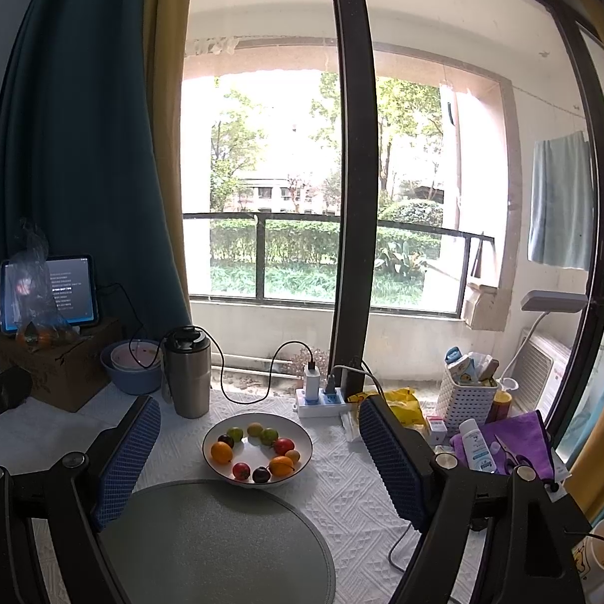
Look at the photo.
If the power strip is handed over to where the steel tumbler sits, which way does it travel in the image, left or right?
Options: left | right
-> left
To slide the steel tumbler away from the centre of the photo, which side of it should you push on, right or left?
Options: right | left
-> right
